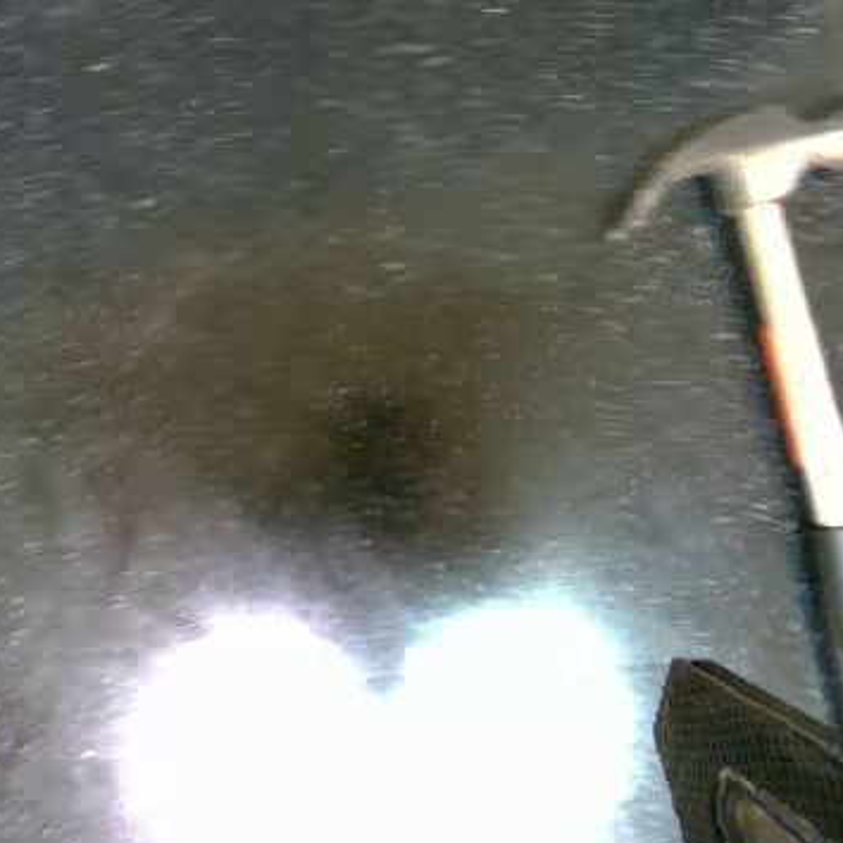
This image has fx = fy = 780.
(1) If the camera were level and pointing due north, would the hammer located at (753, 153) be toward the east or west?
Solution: east
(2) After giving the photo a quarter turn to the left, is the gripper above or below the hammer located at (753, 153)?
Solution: below
